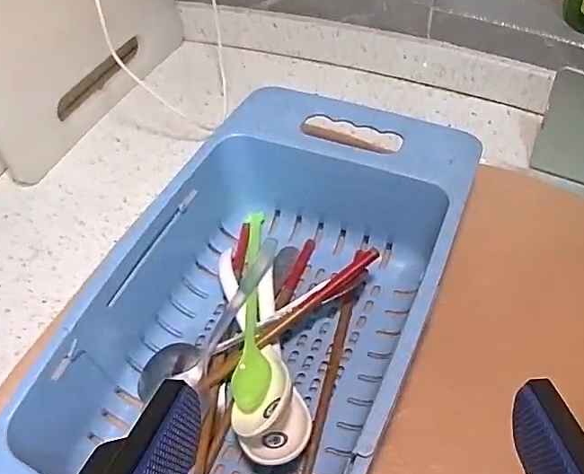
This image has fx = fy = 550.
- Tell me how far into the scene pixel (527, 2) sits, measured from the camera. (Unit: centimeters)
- 51.4cm.
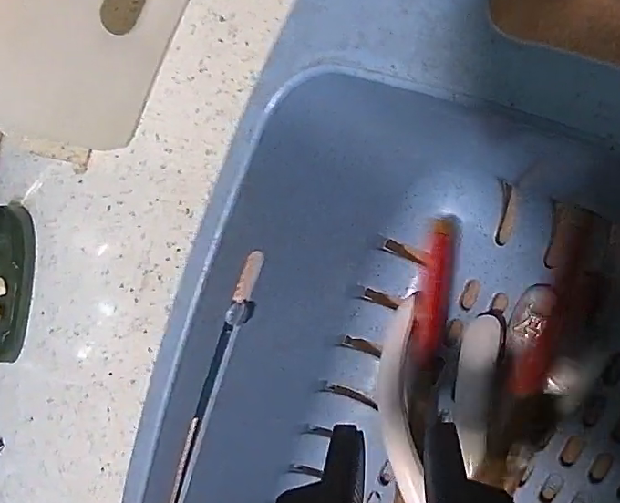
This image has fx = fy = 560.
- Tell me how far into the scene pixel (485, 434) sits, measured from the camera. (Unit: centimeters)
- 15.4cm.
